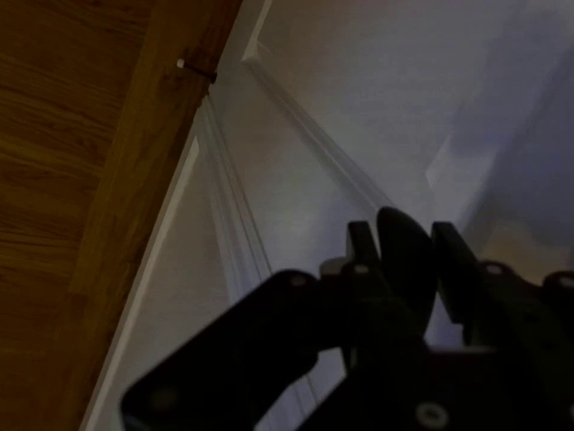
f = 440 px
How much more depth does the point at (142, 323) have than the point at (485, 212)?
Around 0.741 m, I think.

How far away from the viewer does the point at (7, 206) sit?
The camera is 0.988 m from the point at (7, 206).

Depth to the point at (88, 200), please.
Close to 1.025 m.

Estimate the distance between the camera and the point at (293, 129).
The depth is 0.467 m.

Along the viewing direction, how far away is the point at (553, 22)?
It's 0.196 m away.

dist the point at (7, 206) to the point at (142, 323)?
roughly 0.382 m

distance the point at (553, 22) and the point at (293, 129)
It's about 0.295 m.

